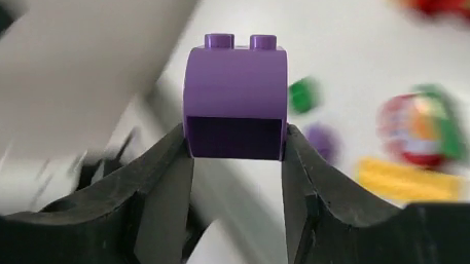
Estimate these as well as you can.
camera range to the small purple block at pixel (x=236, y=84): 5 inches
straight-line distance the small purple block at pixel (x=236, y=84) to the small green brick at pixel (x=303, y=100): 13 inches
viewer distance to the small green brick at pixel (x=303, y=100): 18 inches
